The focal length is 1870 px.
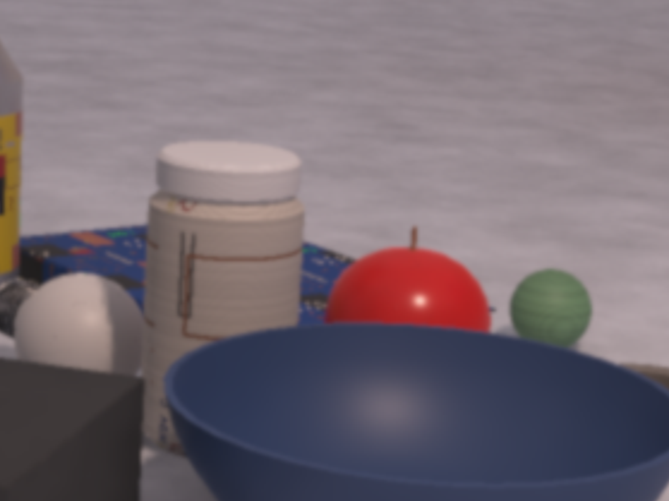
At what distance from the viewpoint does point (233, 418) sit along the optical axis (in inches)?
27.04

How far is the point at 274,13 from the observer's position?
7.796 feet

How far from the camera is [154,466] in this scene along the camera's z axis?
2.364 feet

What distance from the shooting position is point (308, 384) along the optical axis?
717 mm

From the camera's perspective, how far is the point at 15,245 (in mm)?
944

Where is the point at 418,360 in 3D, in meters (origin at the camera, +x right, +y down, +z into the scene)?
(0.033, 0.043, 0.730)

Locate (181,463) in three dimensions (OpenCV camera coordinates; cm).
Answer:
(-6.0, 8.3, 72.5)

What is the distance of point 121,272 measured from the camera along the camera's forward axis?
3.111 ft

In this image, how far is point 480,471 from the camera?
0.706m

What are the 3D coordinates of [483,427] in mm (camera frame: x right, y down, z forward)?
(57, 68, 717)

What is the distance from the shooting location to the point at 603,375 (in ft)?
2.291

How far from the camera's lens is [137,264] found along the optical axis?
0.965m
